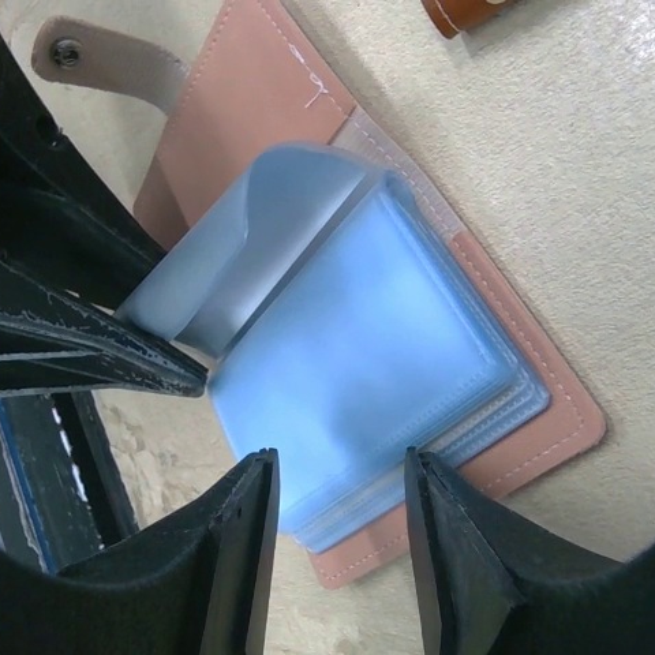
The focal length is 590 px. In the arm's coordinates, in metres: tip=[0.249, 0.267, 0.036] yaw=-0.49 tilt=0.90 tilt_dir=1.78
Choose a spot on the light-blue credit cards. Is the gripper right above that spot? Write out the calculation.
Light-blue credit cards: at (362, 356)
Where the gripper would land: (370, 467)
Offset right in the image ≈ -0.002 m
Offset up in the image ≈ 0.029 m
Image right, in the arm's axes = (cos(yaw), sin(yaw)) = (cos(-0.49), sin(-0.49)) = (0.882, -0.471)
Image up, in the arm's axes = (-sin(yaw), cos(yaw)) = (0.471, 0.882)
Move = offset right × image right + offset up × image up = -0.002 × (0.882, -0.471) + 0.029 × (0.471, 0.882) = (0.012, 0.027) m
Target = tip + move = (0.249, 0.267) + (0.012, 0.027) = (0.261, 0.294) m
Distance to move = √(0.012² + 0.027²) = 0.030 m
Lined up (within 0.02 m)? 0.030 ≥ 0.02, so no
